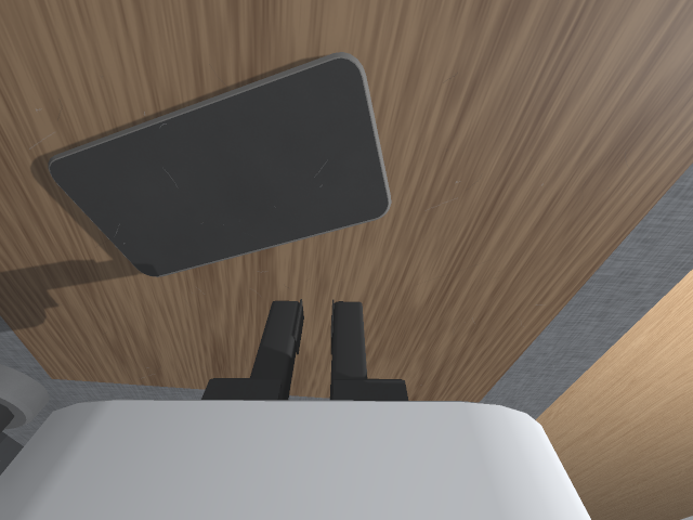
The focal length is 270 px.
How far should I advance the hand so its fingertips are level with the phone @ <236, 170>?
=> Around 5.5cm forward.
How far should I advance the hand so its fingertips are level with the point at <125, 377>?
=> Around 5.6cm forward.
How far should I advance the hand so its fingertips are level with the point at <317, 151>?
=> Around 5.6cm forward.
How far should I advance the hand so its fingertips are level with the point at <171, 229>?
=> Around 5.4cm forward.
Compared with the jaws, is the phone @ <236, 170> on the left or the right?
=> The answer is left.
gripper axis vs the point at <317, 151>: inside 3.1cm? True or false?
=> False
